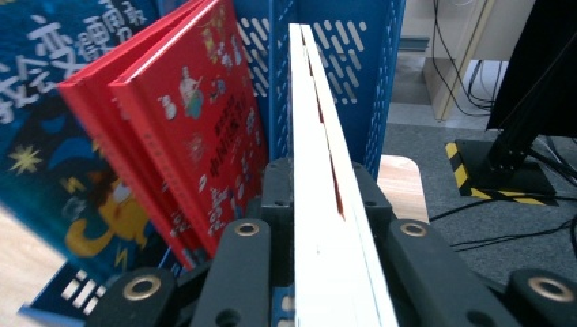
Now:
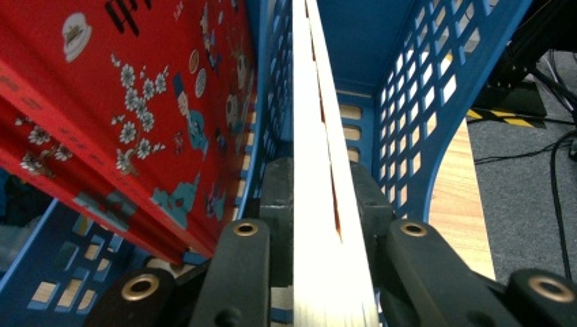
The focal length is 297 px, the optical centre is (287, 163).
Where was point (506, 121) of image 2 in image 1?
[517, 201]
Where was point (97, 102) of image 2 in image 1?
[204, 204]
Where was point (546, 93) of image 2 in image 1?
[551, 172]
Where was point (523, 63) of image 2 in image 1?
[518, 147]
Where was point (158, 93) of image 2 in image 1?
[223, 198]
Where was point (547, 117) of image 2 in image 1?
[558, 195]
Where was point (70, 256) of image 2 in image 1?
hidden
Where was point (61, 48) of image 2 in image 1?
[198, 186]
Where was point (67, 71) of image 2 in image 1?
[198, 194]
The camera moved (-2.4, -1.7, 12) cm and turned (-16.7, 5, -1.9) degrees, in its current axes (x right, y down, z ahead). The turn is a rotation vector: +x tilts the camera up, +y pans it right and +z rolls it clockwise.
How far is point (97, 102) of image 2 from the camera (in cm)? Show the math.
Match in image 1: (204, 204)
Lens distortion: small
Without the rotation = (204, 204) rotated by (16.7, -5, 1.9) degrees = (175, 113)
Parallax in x = 175 − 97 = 78 px
Pixels from centre = 175 − 287 = -112 px
Depth = (focal length × move right − pixels from centre × move ahead) ÷ parallax = (297 × (-2.4) − (-112) × 12) ÷ 78 = (-712.8 − (-1344)) ÷ 78 = 631.2 ÷ 78 = 8.1 cm
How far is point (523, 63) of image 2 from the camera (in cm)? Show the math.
Match in image 1: (518, 147)
Lens distortion: small
Without the rotation = (518, 147) rotated by (16.7, -5, 1.9) degrees = (492, 68)
Parallax in x = 492 − 523 = -31 px
Pixels from centre = 492 − 287 = 205 px
Depth = (focal length × move right − pixels from centre × move ahead) ÷ parallax = (297 × (-2.4) − 205 × 12) ÷ (-31) = (-712.8 − 2460) ÷ (-31) = -3172.8 ÷ (-31) = 102.3 cm
